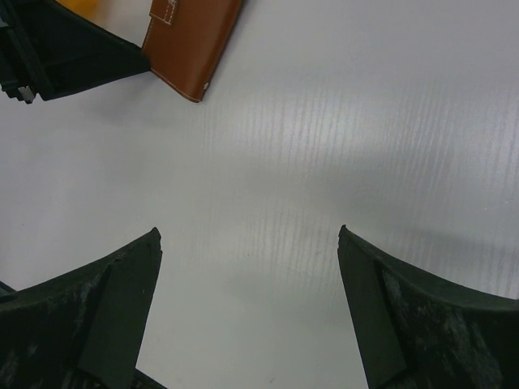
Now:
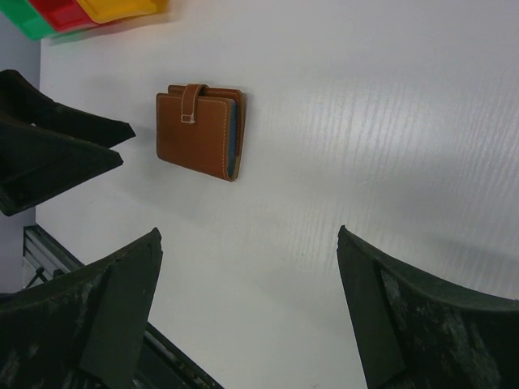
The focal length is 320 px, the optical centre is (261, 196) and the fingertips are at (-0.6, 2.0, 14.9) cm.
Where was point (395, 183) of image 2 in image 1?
[326, 179]
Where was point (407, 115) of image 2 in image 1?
[331, 116]
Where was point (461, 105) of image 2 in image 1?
[375, 106]
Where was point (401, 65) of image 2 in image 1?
[322, 70]
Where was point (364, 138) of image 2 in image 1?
[295, 140]
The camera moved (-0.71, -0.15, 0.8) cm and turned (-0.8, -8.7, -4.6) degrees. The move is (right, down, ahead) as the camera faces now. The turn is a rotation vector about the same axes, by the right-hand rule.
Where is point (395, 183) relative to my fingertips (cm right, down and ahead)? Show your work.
In image 1: (326, 179)
Lens distortion: small
Without the rotation = (326, 179) rotated by (0.8, 8.7, 4.6) degrees = (380, 181)
Disparity in x = 380 − 395 = -15 px
Pixels from centre = 380 − 261 = 119 px
Depth = (focal length × move right − pixels from centre × move ahead) ÷ disparity = (320 × (-0.71) − 119 × 0.8) ÷ (-15) = (-227.2 − 95.2) ÷ (-15) = -322.4 ÷ (-15) = 21.5 cm
Right of the camera = (x − centre x) × depth ÷ focal length = (395 − 261) × 21.5 ÷ 320 = 9.0 cm
Down from the camera = (y − centre y) × depth ÷ focal length = (183 − 196) × 21.5 ÷ 320 = -0.9 cm
From the fingertips = (right, down, depth) − fingertips = (9.0, -0.9, 21.5) − (-0.6, 2.0, 14.9) = (9.6, -2.9, 6.6) cm
Between the fingers? no
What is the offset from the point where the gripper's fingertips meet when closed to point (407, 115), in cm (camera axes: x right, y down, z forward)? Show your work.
In image 1: (331, 116)
Lens distortion: small
Without the rotation = (331, 116) rotated by (0.8, 8.7, 4.6) degrees = (391, 115)
Disparity in x = 391 − 407 = -16 px
Pixels from centre = 391 − 261 = 130 px
Depth = (focal length × move right − pixels from centre × move ahead) ÷ disparity = (320 × (-0.71) − 130 × 0.8) ÷ (-16) = (-227.2 − 104) ÷ (-16) = -331.2 ÷ (-16) = 20.7 cm
Right of the camera = (x − centre x) × depth ÷ focal length = (407 − 261) × 20.7 ÷ 320 = 9.4 cm
Down from the camera = (y − centre y) × depth ÷ focal length = (115 − 196) × 20.7 ÷ 320 = -5.2 cm
From the fingertips = (right, down, depth) − fingertips = (9.4, -5.2, 20.7) − (-0.6, 2.0, 14.9) = (10.0, -7.2, 5.8) cm
Between the fingers? no
